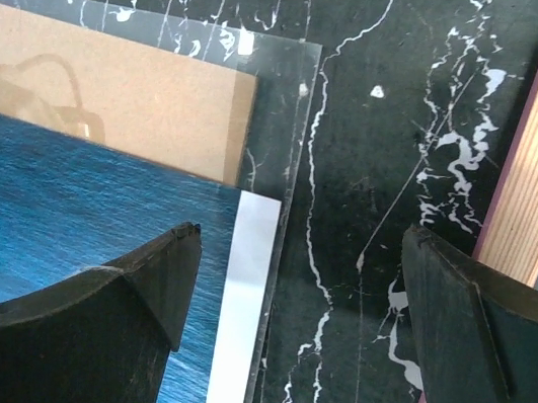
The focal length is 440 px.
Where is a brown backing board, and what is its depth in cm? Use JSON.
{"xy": [112, 91], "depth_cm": 17.8}
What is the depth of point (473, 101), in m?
0.139
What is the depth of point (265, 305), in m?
0.175
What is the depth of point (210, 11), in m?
0.163
